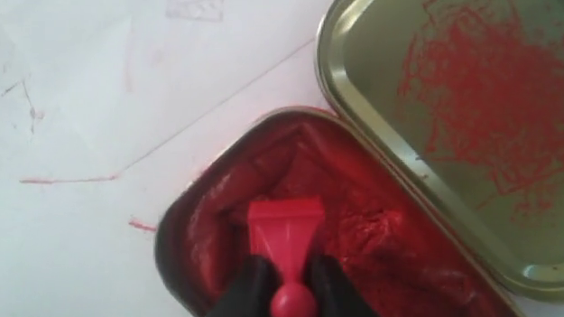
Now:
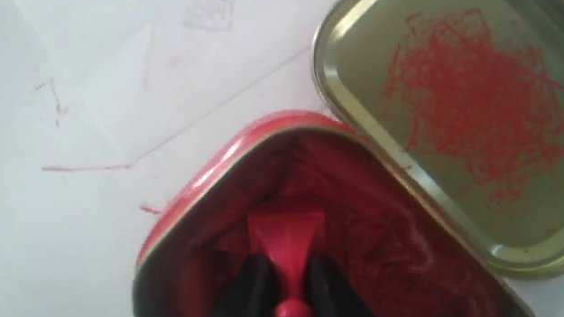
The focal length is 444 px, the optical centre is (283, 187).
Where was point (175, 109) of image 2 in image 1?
[162, 113]
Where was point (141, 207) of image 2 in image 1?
[130, 222]
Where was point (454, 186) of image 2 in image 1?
[476, 196]
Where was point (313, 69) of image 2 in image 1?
[317, 65]
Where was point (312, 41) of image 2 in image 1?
[316, 32]
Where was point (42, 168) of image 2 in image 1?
[20, 180]
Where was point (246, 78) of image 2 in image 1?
[241, 76]
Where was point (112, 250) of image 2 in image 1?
[101, 267]
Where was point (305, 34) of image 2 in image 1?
[307, 25]
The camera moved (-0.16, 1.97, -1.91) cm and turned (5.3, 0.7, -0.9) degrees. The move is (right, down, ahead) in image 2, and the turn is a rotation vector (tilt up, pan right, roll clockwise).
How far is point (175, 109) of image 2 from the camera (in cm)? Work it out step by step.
Match in image 1: (162, 113)
Lens distortion: small
Corrected for the turn = (162, 113) rotated by (-5.3, -0.7, 0.9) degrees = (158, 153)
Parallax in y = 153 - 109 = 44 px
Pixels from centre = 153 - 187 = -34 px
Depth = (focal length * move down - pixels from centre * move ahead) / parallax = (444 * 1.97 - (-34) * (-1.91)) / 44 = (874.68 - 64.94) / 44 = 809.74 / 44 = 18.4 cm
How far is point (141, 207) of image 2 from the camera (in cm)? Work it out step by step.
Match in image 1: (130, 222)
Lens distortion: small
Corrected for the turn = (130, 222) rotated by (-5.3, -0.7, 0.9) degrees = (121, 261)
Parallax in y = 261 - 207 = 54 px
Pixels from centre = 261 - 187 = 74 px
Depth = (focal length * move down - pixels from centre * move ahead) / parallax = (444 * 1.97 - 74 * (-1.91)) / 54 = (874.68 - (-141.34)) / 54 = 1016.02 / 54 = 18.8 cm
